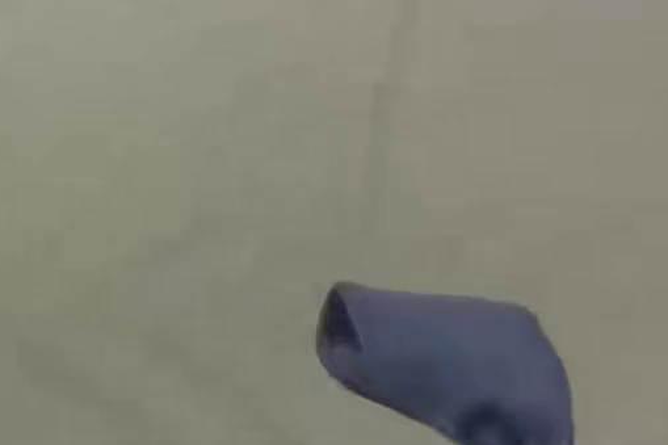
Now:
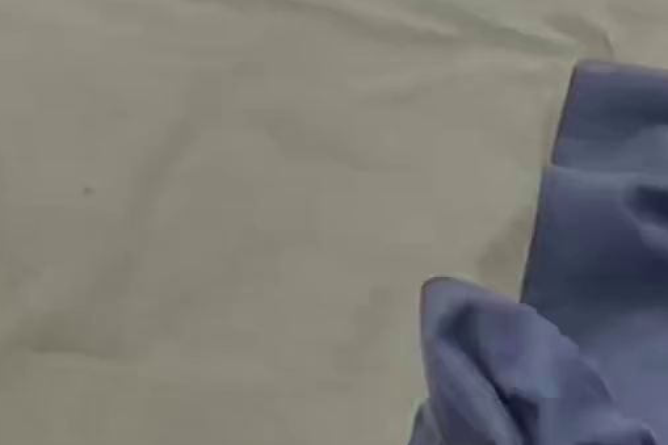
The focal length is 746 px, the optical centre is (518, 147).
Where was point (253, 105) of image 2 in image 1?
out of view
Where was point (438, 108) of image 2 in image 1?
out of view
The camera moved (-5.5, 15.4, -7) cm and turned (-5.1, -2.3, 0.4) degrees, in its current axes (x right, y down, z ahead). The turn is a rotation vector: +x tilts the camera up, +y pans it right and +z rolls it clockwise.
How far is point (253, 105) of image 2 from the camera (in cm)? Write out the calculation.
Same point in image 1: out of view, so can't triangulate
Estimated depth ≈ 30.6 cm
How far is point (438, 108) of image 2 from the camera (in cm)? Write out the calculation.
Same point in image 1: out of view, so can't triangulate
Estimated depth ≈ 30.5 cm
